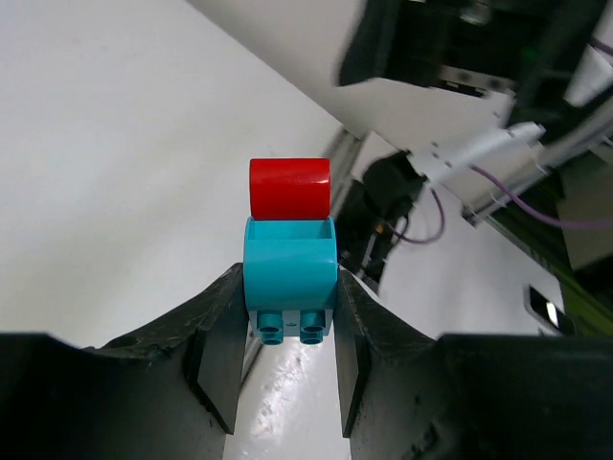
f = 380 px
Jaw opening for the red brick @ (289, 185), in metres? 0.031 m
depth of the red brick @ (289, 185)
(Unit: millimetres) Somewhere near 146 mm.
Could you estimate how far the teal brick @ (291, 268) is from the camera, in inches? The depth is 5.1 in.
